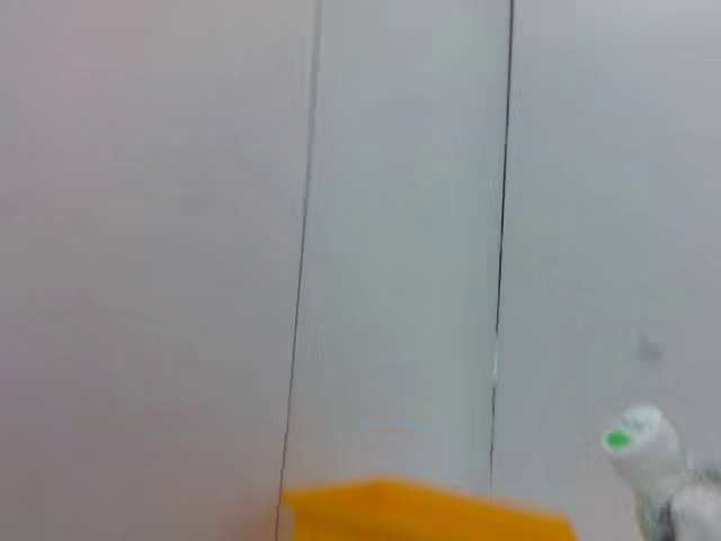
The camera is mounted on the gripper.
hey which is further back, the spot at pixel (457, 126) or the spot at pixel (194, 117)
the spot at pixel (457, 126)

hey which is further back, the spot at pixel (220, 452) or the spot at pixel (104, 52)
the spot at pixel (220, 452)

hey which is further back, the spot at pixel (264, 383) or the spot at pixel (688, 37)
the spot at pixel (688, 37)

Camera-to-spot at pixel (268, 20) range? (Unit: millimeters)
619 mm

